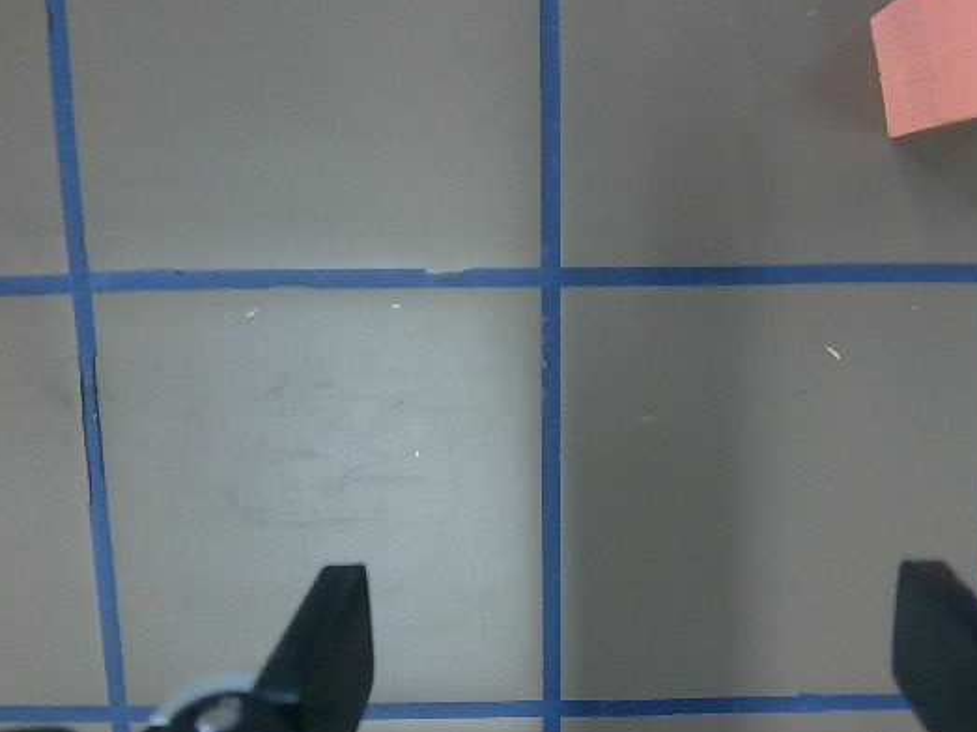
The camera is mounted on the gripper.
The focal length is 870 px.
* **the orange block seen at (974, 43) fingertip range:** 324 mm.
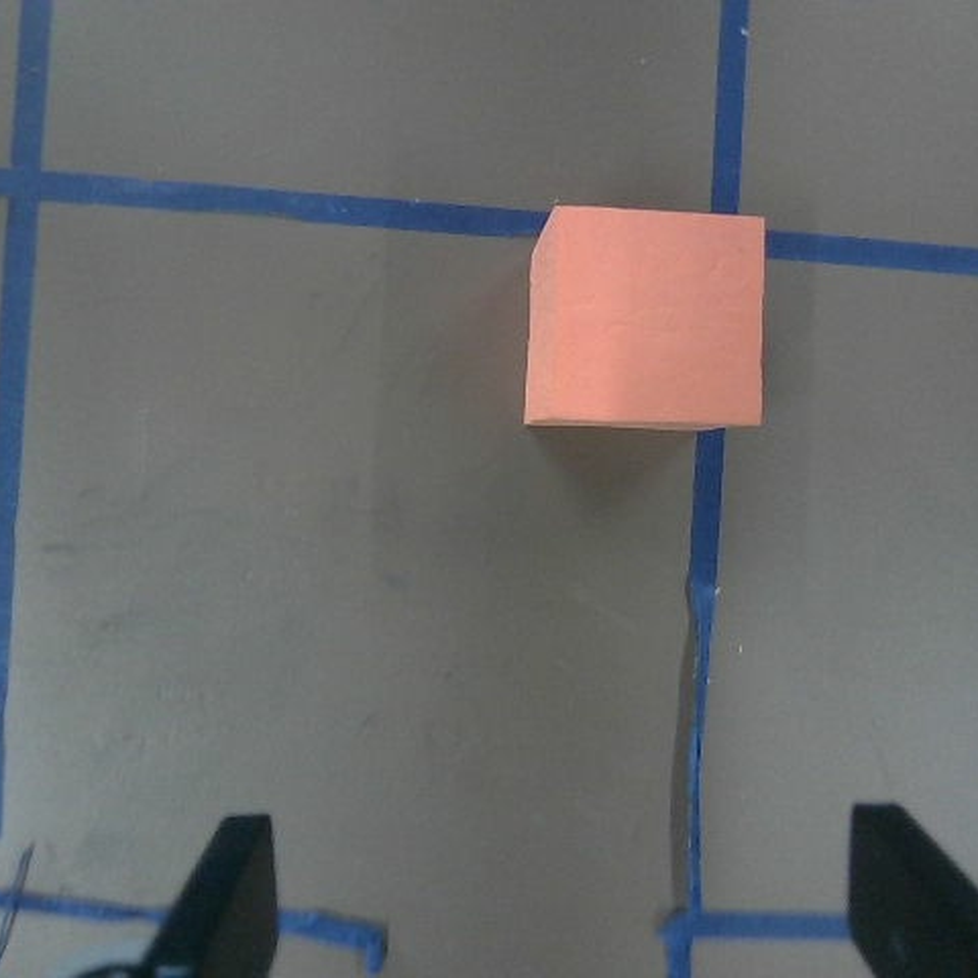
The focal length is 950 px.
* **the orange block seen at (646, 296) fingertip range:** 160 mm.
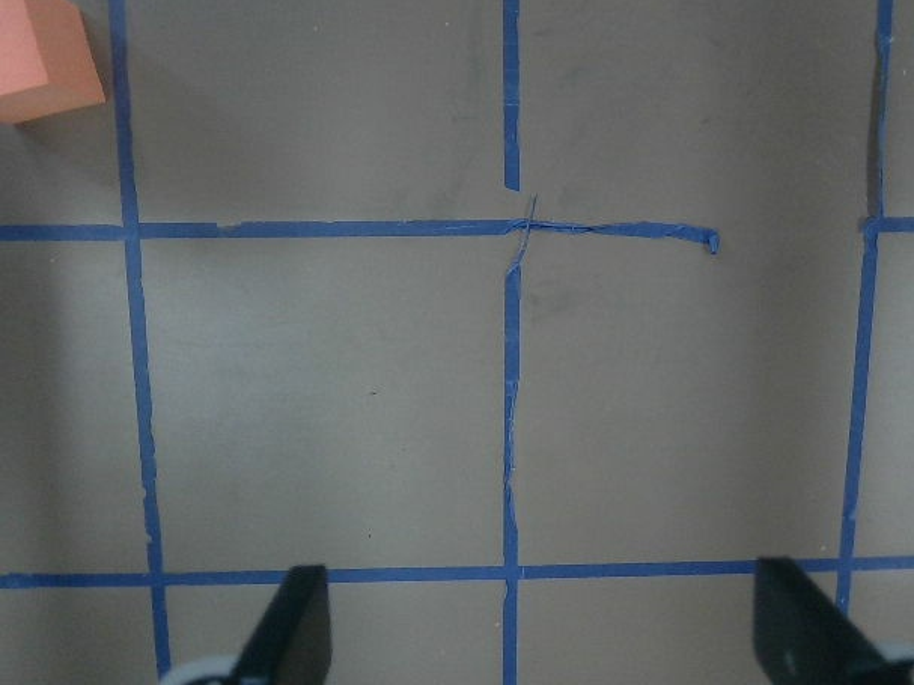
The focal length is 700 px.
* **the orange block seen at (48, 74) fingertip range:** 386 mm.
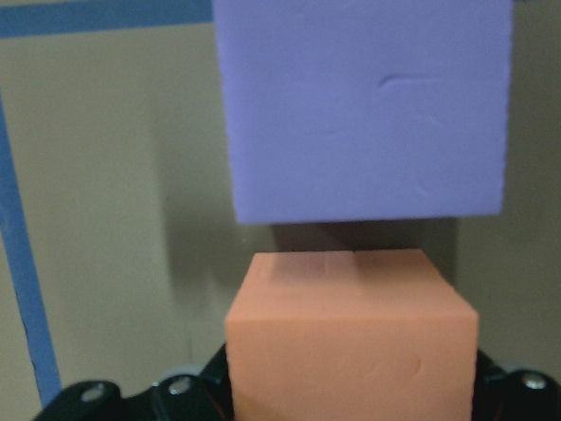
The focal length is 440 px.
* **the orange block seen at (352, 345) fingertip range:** 50 mm.
